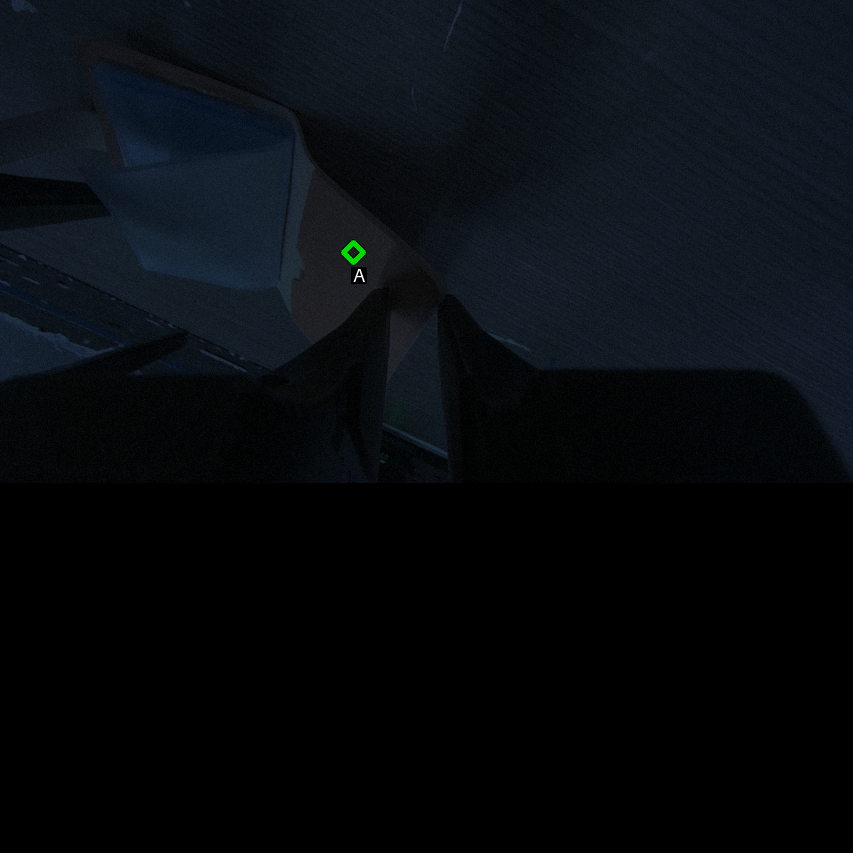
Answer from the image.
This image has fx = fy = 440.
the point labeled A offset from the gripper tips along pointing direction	0.013 m
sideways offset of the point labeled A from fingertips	left by 0.020 m
